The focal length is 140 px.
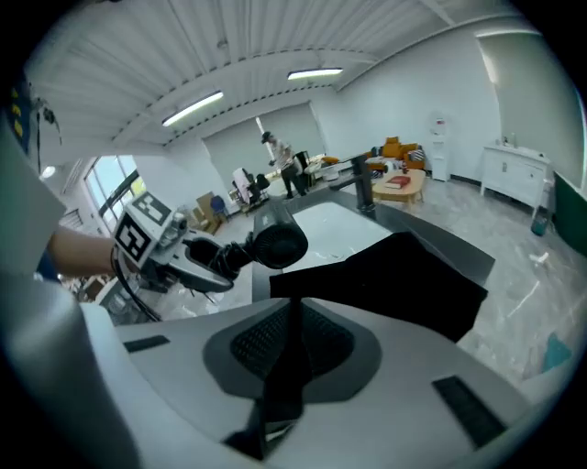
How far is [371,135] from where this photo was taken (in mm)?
3216

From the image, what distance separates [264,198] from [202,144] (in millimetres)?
2522

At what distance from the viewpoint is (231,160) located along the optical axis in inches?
145.64

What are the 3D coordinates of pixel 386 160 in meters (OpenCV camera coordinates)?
(2.175, -1.643, 2.666)

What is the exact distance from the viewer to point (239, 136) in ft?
11.414

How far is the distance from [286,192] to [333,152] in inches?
86.59

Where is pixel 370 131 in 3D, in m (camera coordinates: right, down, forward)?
(2.229, -2.900, 3.201)

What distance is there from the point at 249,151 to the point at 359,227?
435.8cm

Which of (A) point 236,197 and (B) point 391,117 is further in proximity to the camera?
(A) point 236,197

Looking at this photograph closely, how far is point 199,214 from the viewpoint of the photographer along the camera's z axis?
394.9 centimetres

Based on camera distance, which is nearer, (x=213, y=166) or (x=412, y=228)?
(x=412, y=228)

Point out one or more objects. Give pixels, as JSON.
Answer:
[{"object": "hair dryer", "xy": [274, 245]}]

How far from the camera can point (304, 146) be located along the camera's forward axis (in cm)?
402.3

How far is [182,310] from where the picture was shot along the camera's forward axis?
151.3cm

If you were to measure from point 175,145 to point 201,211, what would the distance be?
7.265 feet

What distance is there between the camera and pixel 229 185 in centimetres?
396.0

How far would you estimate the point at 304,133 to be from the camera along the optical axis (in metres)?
3.865

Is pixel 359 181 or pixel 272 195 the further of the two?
pixel 272 195
